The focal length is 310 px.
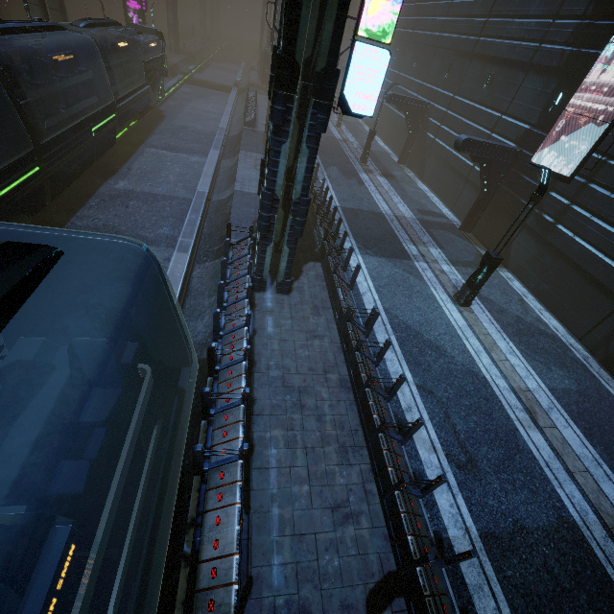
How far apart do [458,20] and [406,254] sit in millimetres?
20148

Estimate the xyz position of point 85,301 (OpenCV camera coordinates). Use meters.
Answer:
(-3.17, -0.08, 4.41)

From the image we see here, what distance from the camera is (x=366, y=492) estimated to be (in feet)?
22.5

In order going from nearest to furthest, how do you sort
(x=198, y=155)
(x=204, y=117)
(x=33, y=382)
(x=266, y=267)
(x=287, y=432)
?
(x=33, y=382)
(x=287, y=432)
(x=266, y=267)
(x=198, y=155)
(x=204, y=117)

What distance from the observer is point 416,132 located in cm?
2622

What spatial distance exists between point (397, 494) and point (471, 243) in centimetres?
1626

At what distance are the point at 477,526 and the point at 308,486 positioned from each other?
387 centimetres

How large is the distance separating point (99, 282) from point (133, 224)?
39.3 ft

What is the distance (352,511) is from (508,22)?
25811 millimetres

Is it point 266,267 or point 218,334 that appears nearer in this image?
point 218,334

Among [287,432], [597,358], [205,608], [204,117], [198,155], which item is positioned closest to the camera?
[205,608]

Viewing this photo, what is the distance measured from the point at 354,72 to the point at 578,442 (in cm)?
1186

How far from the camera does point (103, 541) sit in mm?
2730

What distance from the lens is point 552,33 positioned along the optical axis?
15023 millimetres

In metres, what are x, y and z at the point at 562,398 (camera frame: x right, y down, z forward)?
(8.58, 3.08, 10.30)

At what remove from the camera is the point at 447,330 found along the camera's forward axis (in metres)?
11.7

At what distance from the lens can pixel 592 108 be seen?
13.2 m

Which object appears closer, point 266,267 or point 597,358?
point 266,267

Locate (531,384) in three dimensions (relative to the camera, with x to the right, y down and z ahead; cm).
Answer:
(769, 264, 1050)

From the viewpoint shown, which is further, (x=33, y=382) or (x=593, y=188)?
(x=593, y=188)

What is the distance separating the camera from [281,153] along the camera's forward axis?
7.91m

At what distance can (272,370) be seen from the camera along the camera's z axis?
28.5 feet

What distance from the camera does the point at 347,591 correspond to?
5.55 metres
